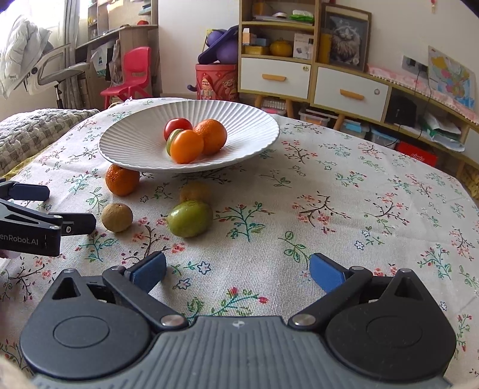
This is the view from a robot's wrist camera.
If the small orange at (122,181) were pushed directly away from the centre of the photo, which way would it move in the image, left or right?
left

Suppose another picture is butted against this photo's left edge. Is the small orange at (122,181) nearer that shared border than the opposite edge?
yes

